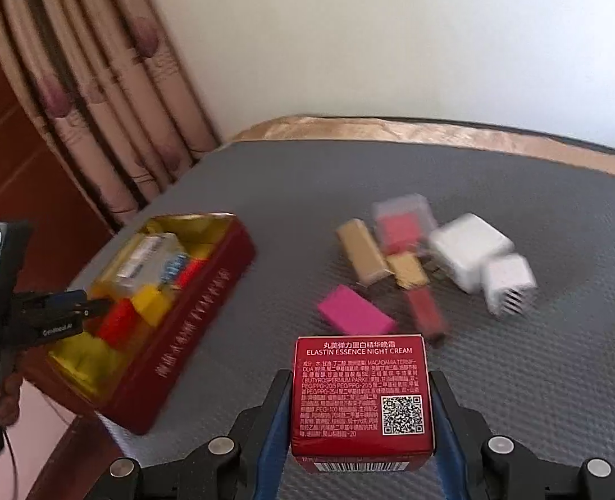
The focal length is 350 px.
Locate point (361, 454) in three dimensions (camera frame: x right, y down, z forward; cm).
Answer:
(1.4, 5.7, 8.4)

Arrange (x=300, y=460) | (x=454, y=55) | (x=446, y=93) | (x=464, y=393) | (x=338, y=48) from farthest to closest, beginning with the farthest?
(x=338, y=48), (x=446, y=93), (x=454, y=55), (x=464, y=393), (x=300, y=460)

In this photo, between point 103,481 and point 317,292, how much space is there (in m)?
0.252

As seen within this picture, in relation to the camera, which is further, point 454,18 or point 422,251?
point 454,18

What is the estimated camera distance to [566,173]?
0.304 meters

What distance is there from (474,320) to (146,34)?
100.6 centimetres

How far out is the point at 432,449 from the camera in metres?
0.081

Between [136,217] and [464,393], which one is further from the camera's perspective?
[136,217]

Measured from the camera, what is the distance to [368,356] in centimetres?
10.3

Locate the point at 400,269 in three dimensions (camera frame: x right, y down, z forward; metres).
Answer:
(0.072, 0.015, 0.261)

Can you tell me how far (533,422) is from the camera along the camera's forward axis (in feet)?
0.510

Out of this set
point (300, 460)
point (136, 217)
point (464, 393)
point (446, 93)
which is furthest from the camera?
point (136, 217)

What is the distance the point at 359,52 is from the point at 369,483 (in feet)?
1.932

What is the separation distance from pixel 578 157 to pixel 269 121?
601 mm

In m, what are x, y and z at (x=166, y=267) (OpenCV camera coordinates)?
(-0.170, 0.017, 0.392)

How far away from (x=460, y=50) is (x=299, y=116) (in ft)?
1.191

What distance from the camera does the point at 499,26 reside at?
1.102 feet

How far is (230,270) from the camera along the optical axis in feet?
1.125

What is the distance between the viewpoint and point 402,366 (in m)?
0.099

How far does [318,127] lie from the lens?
1.990ft

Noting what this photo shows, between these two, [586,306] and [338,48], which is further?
[338,48]

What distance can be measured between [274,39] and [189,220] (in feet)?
1.438

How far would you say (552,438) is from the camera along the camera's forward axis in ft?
0.465
